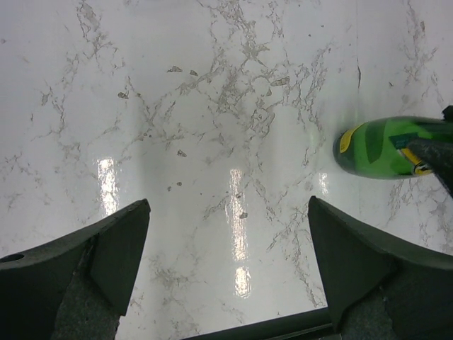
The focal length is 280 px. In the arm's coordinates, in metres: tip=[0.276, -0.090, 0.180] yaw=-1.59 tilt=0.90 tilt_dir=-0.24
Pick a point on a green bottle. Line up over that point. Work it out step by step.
Green bottle: at (371, 150)
Spot straight below the gripper: (188, 185)
Gap right in the picture ≈ 0.187 m
Gap up in the picture ≈ 0.039 m
Picture right, in the arm's axes = (cos(yaw), sin(yaw)) = (cos(-1.59), sin(-1.59)) = (-0.019, -1.000)
Picture up, in the arm's axes = (-sin(yaw), cos(yaw)) = (1.000, -0.019)
Move = gap right × picture right + gap up × picture up = 0.187 × (-0.019, -1.000) + 0.039 × (1.000, -0.019) = (0.035, -0.188) m
Goal = tip + move = (0.276, -0.090) + (0.035, -0.188) = (0.311, -0.278) m
Length of the move = √(0.035² + (-0.188)²) = 0.191 m
Already lined up (within 0.02 m)? 0.191 ≥ 0.02, so no
